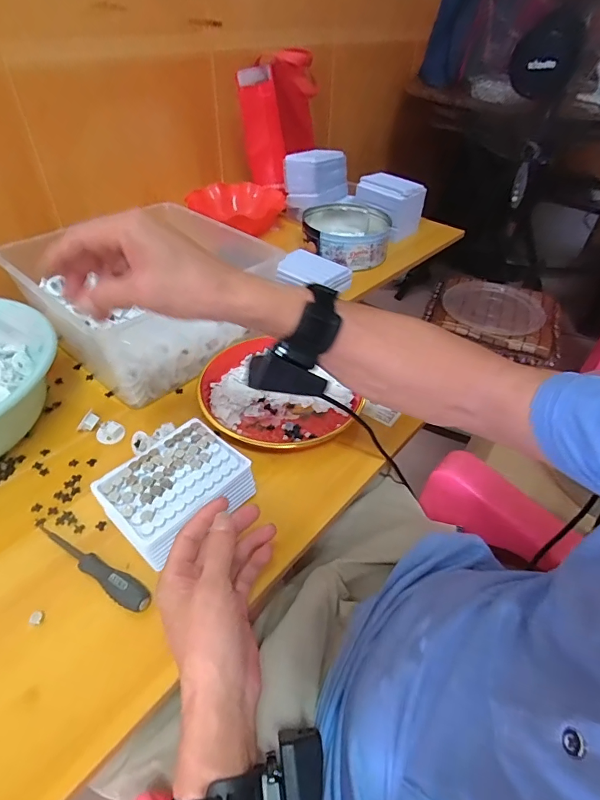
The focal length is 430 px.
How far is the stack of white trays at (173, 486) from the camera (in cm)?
45.2
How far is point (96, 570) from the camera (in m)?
0.403
